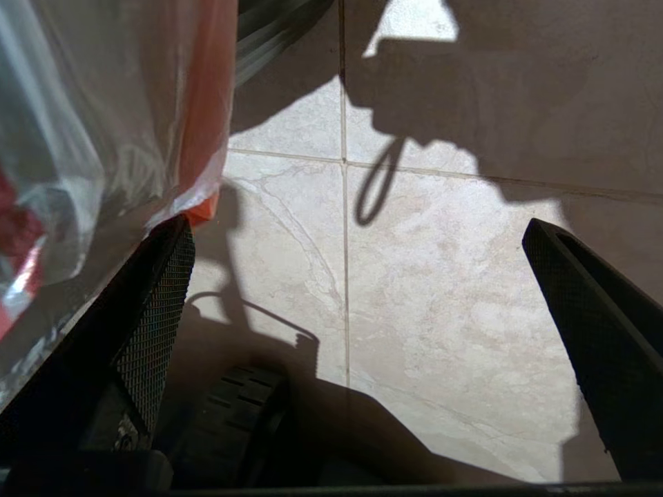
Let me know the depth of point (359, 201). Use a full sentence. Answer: From the viewpoint of this photo, point (359, 201) is 319 millimeters away.
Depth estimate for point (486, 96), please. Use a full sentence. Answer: Along the camera's viewing axis, point (486, 96) is 253 millimeters out.
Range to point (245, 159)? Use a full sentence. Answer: Relative to the camera, point (245, 159) sits at a depth of 328 millimeters.
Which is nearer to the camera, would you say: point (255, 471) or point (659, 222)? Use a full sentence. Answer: Of point (255, 471) and point (659, 222), nearest the camera position is point (659, 222).
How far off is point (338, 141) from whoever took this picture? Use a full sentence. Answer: The distance from the camera to point (338, 141) is 297 millimeters.
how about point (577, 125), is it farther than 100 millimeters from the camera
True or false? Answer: true
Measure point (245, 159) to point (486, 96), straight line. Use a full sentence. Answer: Point (245, 159) and point (486, 96) are 171 millimeters apart.
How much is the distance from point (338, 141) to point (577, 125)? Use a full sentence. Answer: Measured point to point, point (338, 141) and point (577, 125) are 142 millimeters apart.
